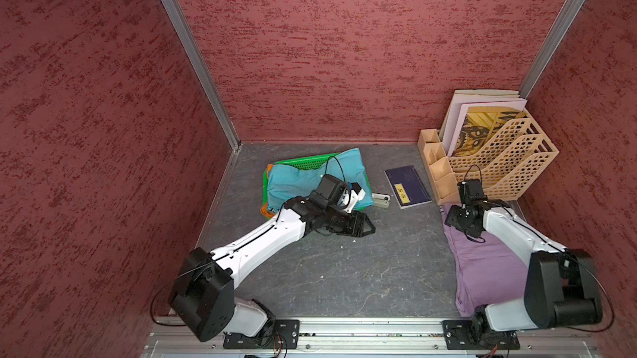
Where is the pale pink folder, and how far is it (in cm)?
(463, 100), 99.4 cm
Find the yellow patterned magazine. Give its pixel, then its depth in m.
(479, 124), 0.995 m
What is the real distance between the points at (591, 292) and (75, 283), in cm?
96.0
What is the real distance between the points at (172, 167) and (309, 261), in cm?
52.0
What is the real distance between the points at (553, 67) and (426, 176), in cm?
56.3
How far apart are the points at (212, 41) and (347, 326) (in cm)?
100.2
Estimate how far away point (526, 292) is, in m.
0.487
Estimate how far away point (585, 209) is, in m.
0.782
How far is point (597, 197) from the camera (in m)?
0.744
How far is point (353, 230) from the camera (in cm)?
69.0
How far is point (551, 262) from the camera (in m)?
0.447
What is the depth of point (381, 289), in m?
0.838
